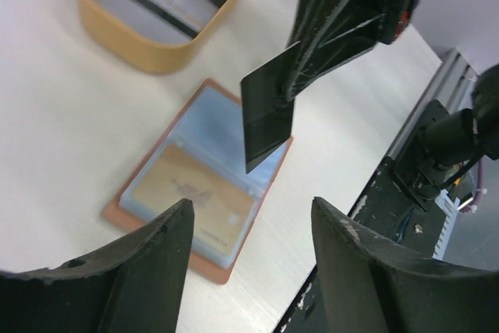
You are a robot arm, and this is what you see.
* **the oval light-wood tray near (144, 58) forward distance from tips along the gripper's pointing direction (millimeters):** 142
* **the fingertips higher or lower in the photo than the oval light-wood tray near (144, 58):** lower
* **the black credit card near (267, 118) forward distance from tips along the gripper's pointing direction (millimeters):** 71
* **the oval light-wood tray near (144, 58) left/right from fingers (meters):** left: 0.087
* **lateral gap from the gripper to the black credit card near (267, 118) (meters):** right: 0.010
